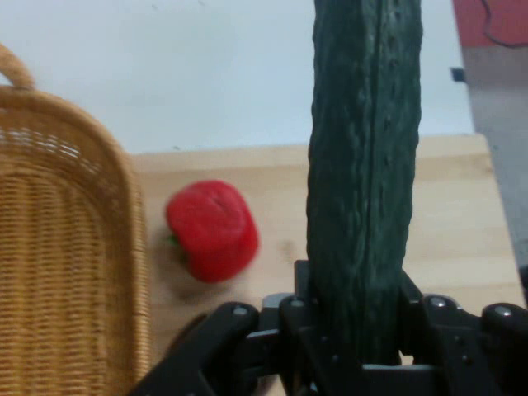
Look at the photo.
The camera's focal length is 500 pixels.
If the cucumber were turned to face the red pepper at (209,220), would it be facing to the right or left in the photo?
left
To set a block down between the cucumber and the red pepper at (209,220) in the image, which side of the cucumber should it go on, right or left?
left
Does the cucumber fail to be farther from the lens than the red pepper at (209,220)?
yes
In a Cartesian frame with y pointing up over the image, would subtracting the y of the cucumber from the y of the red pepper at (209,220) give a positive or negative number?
negative
